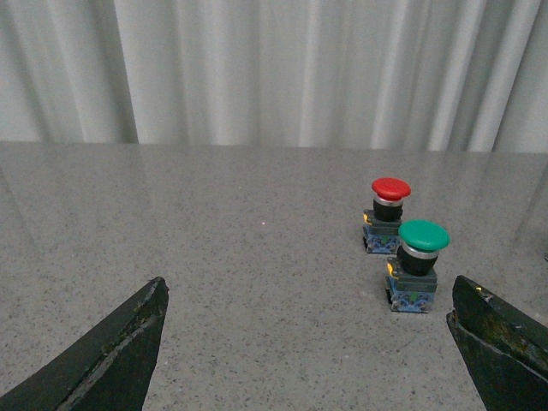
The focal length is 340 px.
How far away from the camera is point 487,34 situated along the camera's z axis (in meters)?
0.576

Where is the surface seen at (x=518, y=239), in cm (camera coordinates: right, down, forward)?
(28.6, 3.4, 39.6)

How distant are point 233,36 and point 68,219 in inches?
15.34

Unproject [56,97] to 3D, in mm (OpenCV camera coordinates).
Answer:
(-411, -214, 639)

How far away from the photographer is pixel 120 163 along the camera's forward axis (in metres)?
0.568

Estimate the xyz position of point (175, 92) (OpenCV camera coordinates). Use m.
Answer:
(-0.184, -0.219, 0.635)

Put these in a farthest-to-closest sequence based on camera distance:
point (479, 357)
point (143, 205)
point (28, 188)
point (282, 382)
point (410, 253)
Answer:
point (28, 188)
point (143, 205)
point (410, 253)
point (282, 382)
point (479, 357)

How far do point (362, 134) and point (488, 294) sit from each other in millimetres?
616

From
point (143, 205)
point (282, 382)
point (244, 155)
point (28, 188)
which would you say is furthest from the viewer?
point (244, 155)

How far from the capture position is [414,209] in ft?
1.490

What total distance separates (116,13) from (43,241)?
1.273 ft

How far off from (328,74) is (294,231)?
1.124 ft

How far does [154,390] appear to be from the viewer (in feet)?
0.746

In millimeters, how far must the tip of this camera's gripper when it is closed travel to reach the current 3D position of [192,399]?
170

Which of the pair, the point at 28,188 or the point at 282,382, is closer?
the point at 282,382

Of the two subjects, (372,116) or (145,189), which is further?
(372,116)

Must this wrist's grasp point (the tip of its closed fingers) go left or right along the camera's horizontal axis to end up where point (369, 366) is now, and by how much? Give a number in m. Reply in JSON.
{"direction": "right", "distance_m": 0.061}

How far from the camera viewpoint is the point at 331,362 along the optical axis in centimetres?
24.9

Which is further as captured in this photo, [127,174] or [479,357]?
[127,174]

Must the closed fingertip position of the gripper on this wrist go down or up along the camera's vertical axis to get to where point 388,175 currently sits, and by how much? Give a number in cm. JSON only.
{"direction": "up", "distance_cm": 7.9}

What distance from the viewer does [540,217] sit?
0.440m

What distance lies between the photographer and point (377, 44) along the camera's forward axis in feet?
1.920

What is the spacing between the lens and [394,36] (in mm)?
565

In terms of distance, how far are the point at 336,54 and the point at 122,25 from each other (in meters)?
0.359

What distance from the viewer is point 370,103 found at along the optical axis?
636 millimetres

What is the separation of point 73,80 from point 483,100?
0.742m

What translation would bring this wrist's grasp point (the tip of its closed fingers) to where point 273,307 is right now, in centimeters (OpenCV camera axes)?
(-0.9, 6.2, 19.3)
